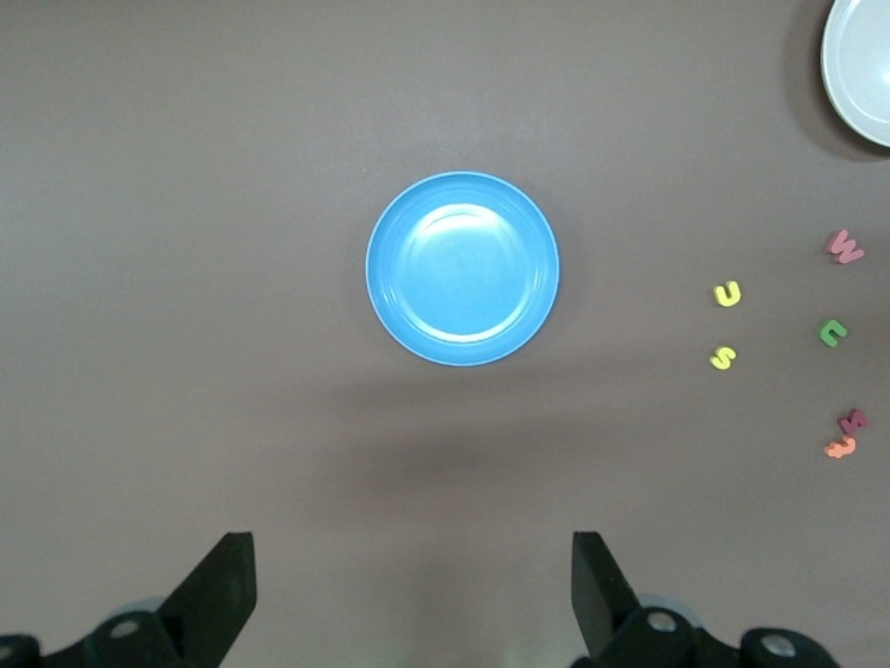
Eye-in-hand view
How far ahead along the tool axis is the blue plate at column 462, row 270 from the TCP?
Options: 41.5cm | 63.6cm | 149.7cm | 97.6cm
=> 41.5cm
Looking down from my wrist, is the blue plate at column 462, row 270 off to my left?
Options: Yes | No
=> No
